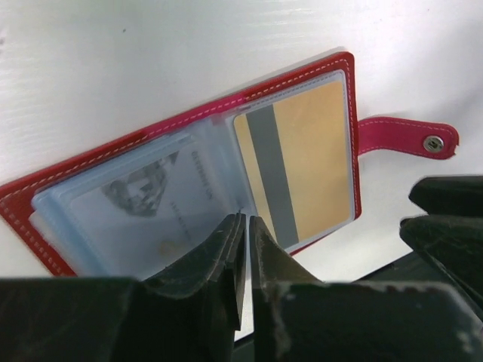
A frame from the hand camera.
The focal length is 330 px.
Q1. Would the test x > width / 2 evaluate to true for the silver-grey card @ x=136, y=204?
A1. no

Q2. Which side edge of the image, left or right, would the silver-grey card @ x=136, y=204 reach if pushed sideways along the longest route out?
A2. right

